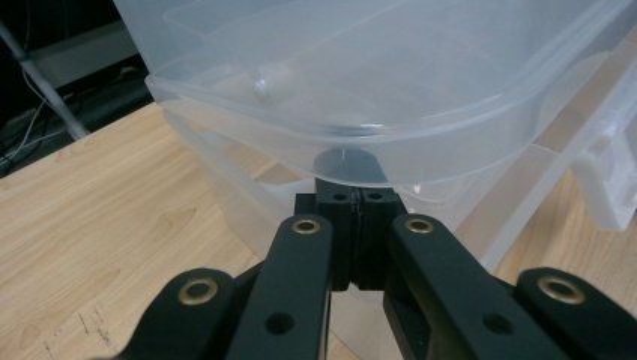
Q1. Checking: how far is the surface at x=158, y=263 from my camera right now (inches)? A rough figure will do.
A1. 9 in

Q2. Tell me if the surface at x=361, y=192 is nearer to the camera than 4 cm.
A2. No

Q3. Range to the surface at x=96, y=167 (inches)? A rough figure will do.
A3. 12 in

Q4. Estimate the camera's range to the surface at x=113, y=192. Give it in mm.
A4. 281 mm

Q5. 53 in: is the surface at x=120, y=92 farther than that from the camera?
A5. Yes

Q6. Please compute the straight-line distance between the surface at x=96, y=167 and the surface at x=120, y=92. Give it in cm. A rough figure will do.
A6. 172 cm

